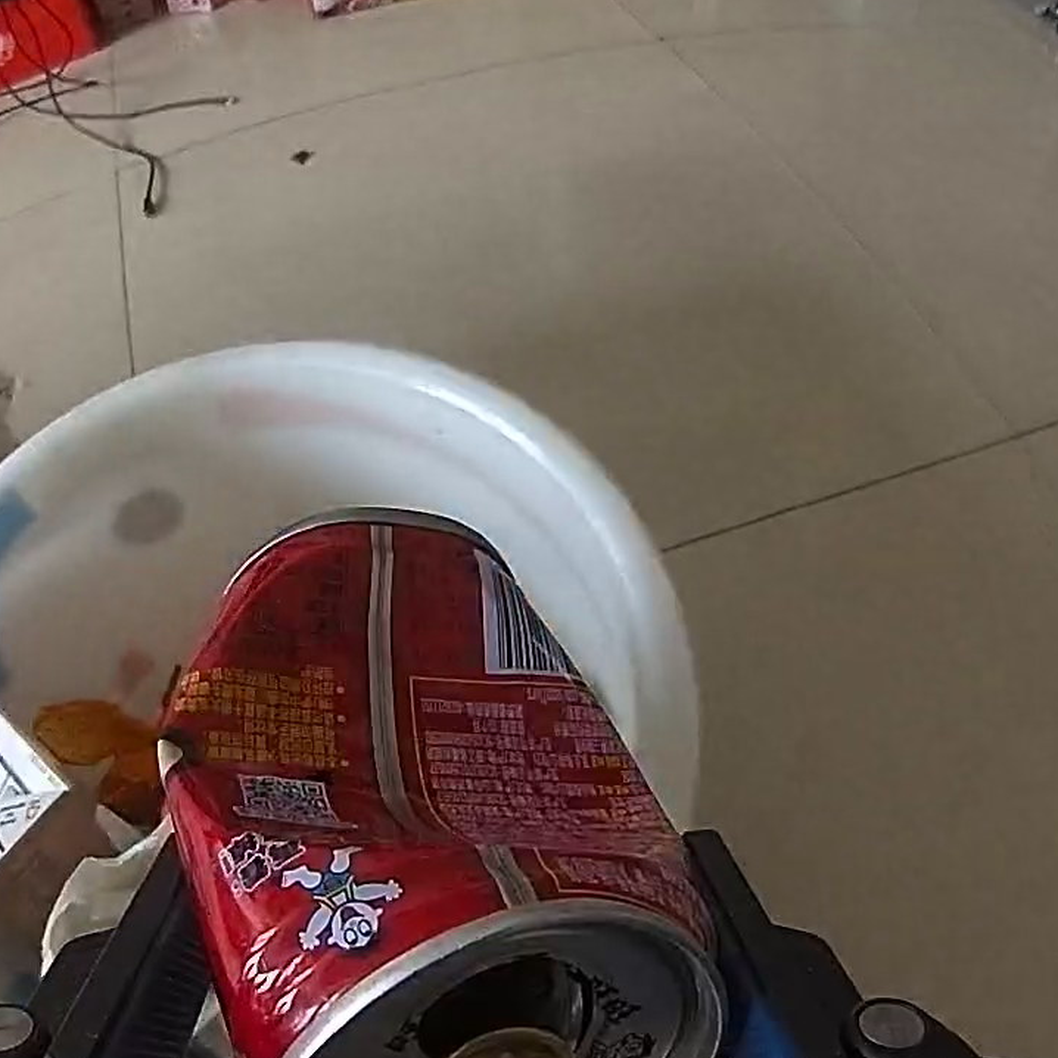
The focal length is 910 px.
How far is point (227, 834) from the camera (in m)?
0.09
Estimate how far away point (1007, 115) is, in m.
0.74
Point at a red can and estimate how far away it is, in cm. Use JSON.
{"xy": [436, 870], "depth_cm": 8.1}
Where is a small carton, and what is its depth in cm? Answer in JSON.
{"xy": [11, 822], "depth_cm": 16.5}
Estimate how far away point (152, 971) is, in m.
0.09
